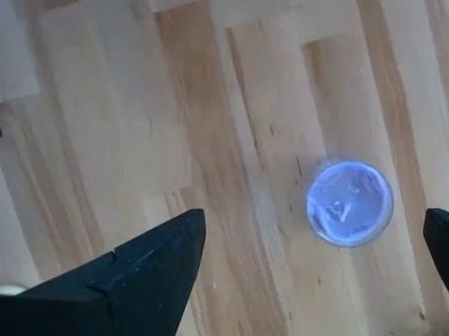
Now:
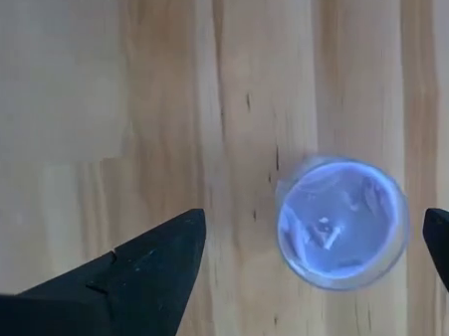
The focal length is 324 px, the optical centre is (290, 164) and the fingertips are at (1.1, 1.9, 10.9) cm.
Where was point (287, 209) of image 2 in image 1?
[311, 200]
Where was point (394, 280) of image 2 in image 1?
[399, 238]
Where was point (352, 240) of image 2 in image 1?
[359, 212]
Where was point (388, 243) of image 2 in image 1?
[384, 209]
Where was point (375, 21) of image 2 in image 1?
[350, 55]
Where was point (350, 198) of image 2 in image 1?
[352, 185]
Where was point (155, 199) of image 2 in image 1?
[221, 210]
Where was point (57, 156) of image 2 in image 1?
[150, 191]
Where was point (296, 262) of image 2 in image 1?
[324, 234]
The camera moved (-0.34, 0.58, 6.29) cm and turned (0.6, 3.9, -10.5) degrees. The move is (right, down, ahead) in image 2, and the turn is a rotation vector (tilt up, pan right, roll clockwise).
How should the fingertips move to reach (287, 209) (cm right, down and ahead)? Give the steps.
Same point in image 1: (311, 200)
Lens distortion: small
Corrected for the turn = (311, 200) rotated by (-0.6, -3.9, 10.5) degrees = (282, 205)
Shift in x = 282 - 287 = -5 px, too small to triangulate
Estimated depth: about 12.9 cm
Right of the camera = (x - centre x) * depth / focal length = (287 - 290) * 12.9 / 324 = -0.1 cm
Down from the camera = (y - centre y) * depth / focal length = (209 - 164) * 12.9 / 324 = 1.8 cm
From the fingertips = (right, down, depth) - fingertips = (-0.1, 1.8, 12.9) - (1.1, 1.9, 10.9) = (-1.2, -0.1, 2.0) cm
Would the fingertips close on that exact spot? no
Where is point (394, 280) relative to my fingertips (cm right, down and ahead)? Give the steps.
Same point in image 1: (399, 238)
Lens distortion: small
Corrected for the turn = (399, 238) rotated by (-0.6, -3.9, 10.5) degrees = (360, 256)
Shift in x = 360 - 394 = -34 px
Pixels from centre = 360 - 290 = 70 px
Depth = (focal length * move right - pixels from centre * move ahead) / shift = (324 * (-0.34) - 70 * 6.29) / (-34) = (-110.16 - 440.3) / (-34) = -550.46 / (-34) = 16.2 cm
Right of the camera = (x - centre x) * depth / focal length = (394 - 290) * 16.2 / 324 = 5.2 cm
Down from the camera = (y - centre y) * depth / focal length = (280 - 164) * 16.2 / 324 = 5.8 cm
From the fingertips = (right, down, depth) - fingertips = (5.2, 5.8, 16.2) - (1.1, 1.9, 10.9) = (4.1, 3.9, 5.3) cm
Would the fingertips close on that exact spot? no
